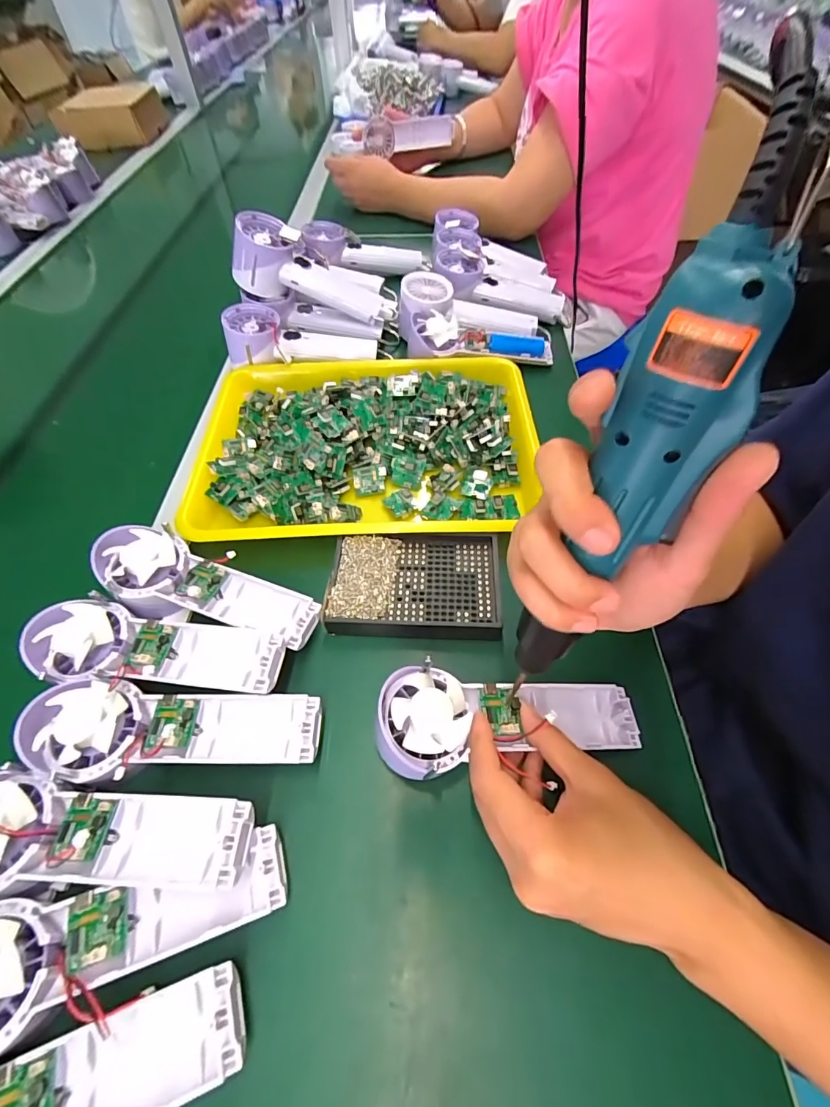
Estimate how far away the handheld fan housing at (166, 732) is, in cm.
28.9
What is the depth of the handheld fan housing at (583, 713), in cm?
29.2
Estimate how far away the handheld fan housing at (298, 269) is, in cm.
53.2
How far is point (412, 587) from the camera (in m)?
0.356
